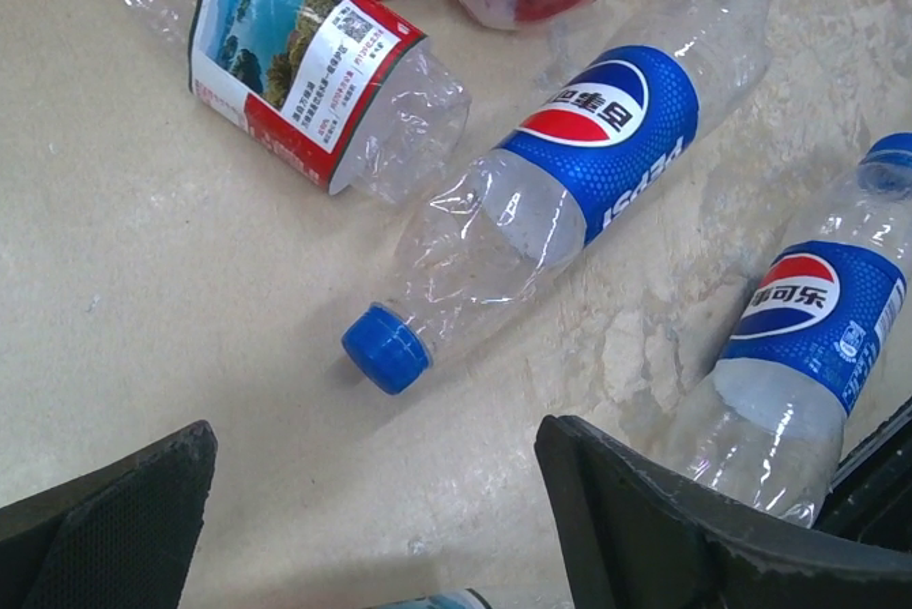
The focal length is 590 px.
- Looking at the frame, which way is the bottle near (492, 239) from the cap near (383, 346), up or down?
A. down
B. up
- B. up
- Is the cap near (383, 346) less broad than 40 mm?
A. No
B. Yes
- B. Yes
